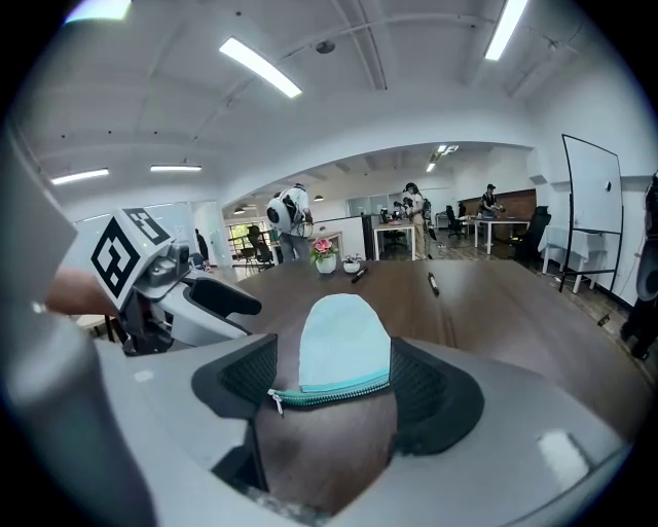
- How much distance separates the camera from the surface at [402, 279]? Round it.
- I'd estimate 48 cm.
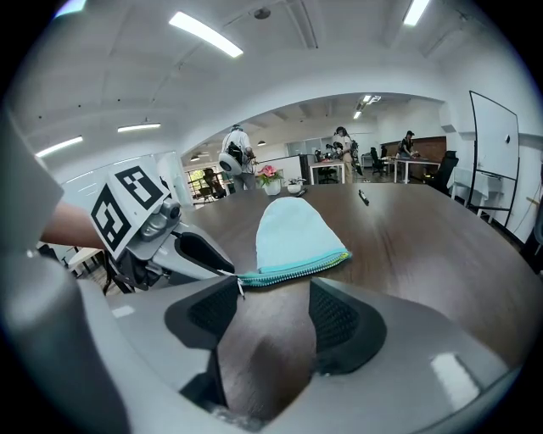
- How much distance separates the camera from the surface at [192, 137]? Round it.
- I'd estimate 348 cm.
